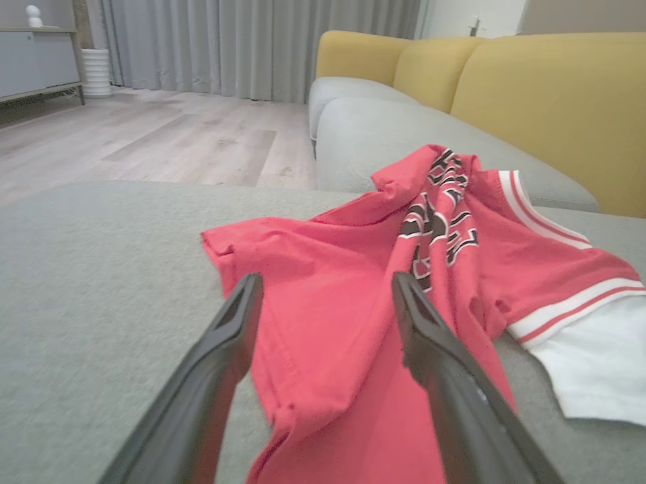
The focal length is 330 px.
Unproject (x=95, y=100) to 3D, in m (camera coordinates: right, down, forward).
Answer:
(-1.811, -1.129, 2.625)

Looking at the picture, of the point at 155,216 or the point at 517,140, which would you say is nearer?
the point at 155,216

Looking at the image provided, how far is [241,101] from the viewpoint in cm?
323.3

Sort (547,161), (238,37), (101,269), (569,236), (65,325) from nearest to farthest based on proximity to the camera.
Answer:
(65,325) → (101,269) → (569,236) → (547,161) → (238,37)

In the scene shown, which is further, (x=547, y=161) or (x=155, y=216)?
(x=547, y=161)

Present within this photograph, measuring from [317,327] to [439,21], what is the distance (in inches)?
123.90

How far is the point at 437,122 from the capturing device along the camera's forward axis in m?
1.026

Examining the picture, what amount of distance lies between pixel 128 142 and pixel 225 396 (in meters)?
2.062

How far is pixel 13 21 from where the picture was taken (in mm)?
2008

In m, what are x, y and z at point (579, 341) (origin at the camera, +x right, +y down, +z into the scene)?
(0.169, 0.066, 0.209)

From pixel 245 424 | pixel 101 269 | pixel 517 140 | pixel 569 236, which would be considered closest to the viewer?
pixel 245 424

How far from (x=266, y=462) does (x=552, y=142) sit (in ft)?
3.520

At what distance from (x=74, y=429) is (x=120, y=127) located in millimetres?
2315

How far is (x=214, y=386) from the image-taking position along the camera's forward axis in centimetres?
6.9

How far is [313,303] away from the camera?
227 mm

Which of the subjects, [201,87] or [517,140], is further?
[201,87]

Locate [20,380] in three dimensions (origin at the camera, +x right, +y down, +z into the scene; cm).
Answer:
(-15.9, 7.3, 16.4)

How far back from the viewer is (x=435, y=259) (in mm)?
238

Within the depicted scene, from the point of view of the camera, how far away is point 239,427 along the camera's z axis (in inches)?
6.15

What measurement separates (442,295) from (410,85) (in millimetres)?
2278

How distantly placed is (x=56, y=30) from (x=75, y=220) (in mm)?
2609

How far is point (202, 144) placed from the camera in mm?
1857

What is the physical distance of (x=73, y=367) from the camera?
6.86 inches
